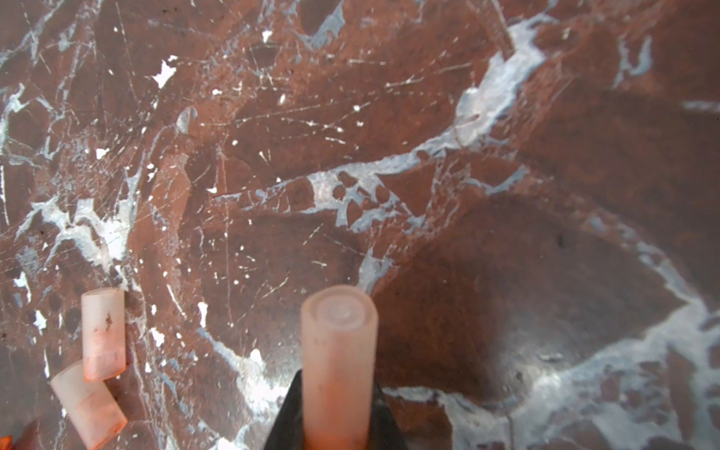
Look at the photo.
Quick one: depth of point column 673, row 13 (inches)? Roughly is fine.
3in
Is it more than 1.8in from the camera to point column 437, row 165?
yes
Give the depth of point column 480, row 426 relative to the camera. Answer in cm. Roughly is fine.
10cm
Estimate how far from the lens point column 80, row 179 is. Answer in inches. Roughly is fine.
5in
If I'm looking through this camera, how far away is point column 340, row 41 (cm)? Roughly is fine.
11cm
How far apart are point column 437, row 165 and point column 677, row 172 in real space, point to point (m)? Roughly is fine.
0.06m
